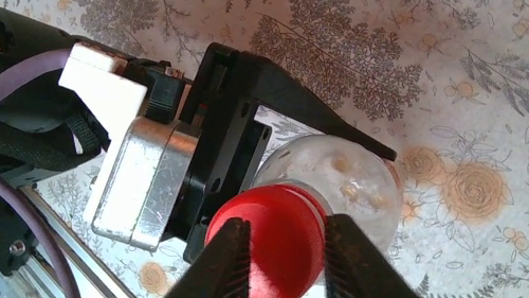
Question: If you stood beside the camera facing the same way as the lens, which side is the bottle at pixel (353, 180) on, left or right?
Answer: Right.

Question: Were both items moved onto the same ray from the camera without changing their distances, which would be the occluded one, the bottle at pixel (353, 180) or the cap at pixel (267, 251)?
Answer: The bottle.

